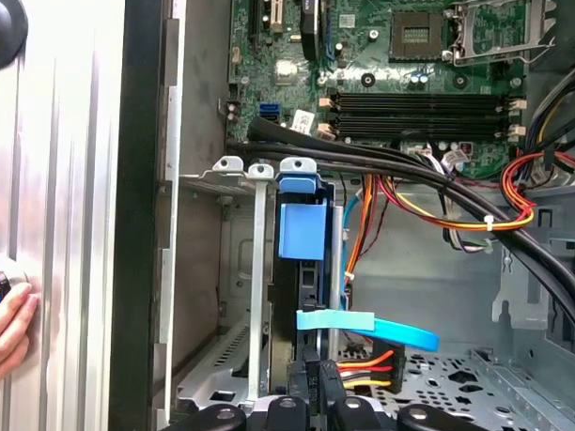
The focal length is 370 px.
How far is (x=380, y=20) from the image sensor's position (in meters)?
0.31

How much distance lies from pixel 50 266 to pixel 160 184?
0.883 feet

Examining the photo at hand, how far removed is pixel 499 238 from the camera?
230 millimetres

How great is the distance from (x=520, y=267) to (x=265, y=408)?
0.742ft

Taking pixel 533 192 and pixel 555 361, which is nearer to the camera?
pixel 555 361

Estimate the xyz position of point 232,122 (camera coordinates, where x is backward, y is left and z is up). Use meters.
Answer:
(-0.324, 0.048, 0.081)

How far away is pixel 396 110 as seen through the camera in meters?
0.30

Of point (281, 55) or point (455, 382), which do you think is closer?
point (455, 382)

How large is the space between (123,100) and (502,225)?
215mm

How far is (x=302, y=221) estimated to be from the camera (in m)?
0.18

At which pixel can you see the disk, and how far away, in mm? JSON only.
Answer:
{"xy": [303, 230], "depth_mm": 177}

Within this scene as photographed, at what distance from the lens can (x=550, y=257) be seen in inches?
8.10

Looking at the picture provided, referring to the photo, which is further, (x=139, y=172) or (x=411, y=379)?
(x=411, y=379)

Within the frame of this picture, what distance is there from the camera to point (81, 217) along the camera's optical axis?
0.36 meters

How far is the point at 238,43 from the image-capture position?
32.5cm

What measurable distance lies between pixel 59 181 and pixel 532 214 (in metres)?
0.40

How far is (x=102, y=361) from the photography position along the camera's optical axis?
35.7cm

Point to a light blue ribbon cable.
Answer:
[366, 325]

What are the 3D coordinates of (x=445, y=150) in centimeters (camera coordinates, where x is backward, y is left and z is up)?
(-29.9, -12.8, 5.3)
